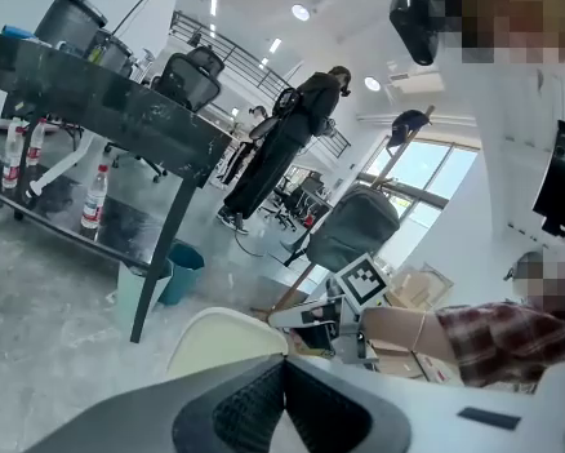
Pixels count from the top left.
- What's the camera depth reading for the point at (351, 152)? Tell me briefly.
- That's 6.82 m.
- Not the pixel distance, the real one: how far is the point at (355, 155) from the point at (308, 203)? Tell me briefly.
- About 4.06 m apart.
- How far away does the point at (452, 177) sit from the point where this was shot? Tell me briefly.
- Roughly 3.97 m.
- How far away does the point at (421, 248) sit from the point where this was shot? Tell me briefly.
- Somewhere near 3.61 m.
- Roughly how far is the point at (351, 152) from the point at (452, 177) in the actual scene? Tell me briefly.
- My estimate is 3.58 m.
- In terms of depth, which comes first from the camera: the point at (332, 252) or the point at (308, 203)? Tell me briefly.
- The point at (332, 252) is closer to the camera.
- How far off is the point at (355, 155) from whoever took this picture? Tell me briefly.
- I'd estimate 6.65 m.
